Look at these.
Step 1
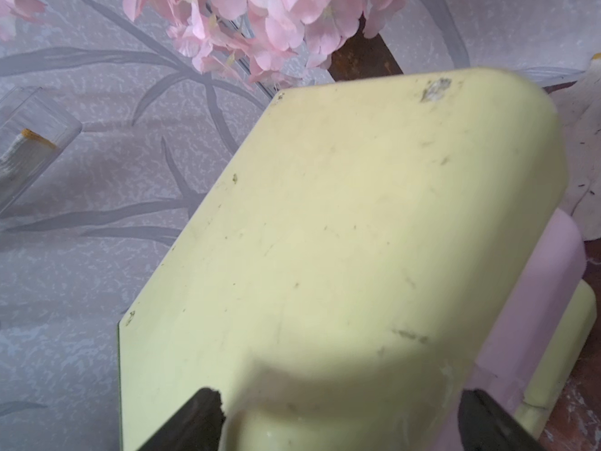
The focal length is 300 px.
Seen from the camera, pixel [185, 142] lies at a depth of 62 cm.
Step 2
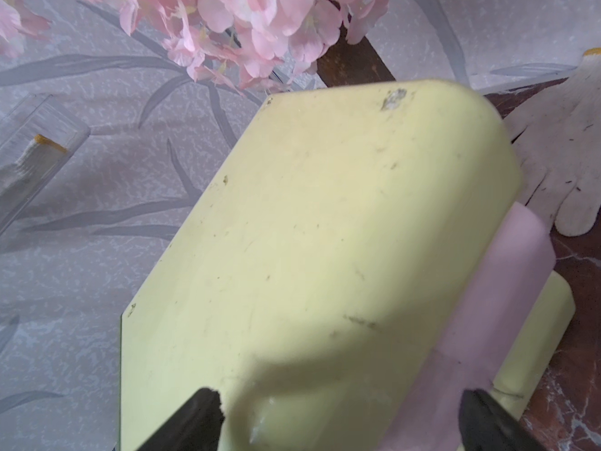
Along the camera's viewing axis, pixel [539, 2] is 31 cm out.
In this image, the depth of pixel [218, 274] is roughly 16 cm.
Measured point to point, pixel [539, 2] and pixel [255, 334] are 44 cm apart.
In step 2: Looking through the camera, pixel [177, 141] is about 63 cm away.
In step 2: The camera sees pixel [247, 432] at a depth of 10 cm.
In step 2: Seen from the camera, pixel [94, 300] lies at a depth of 58 cm.
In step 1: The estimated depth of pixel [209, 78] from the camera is 63 cm.
